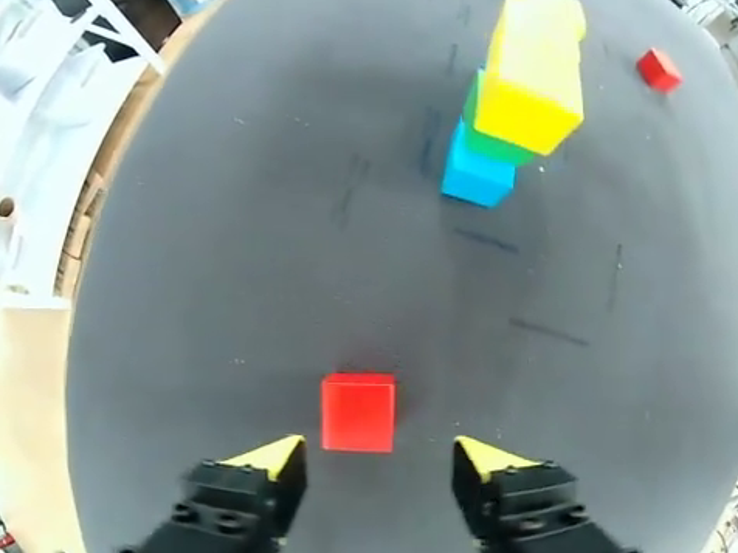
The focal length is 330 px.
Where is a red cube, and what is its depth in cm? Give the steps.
Position in the image: (357, 400)
Opposite edges: (321, 412), (394, 412)
Size in the image = 394 − 321 = 73 px
True size ≈ 3.1 cm
Depth = focal length × true size / size in the image = 330 × 3.1 / 73 = 14.0 cm
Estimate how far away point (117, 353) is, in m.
0.164
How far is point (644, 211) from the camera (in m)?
0.159
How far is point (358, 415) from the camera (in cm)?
13.3
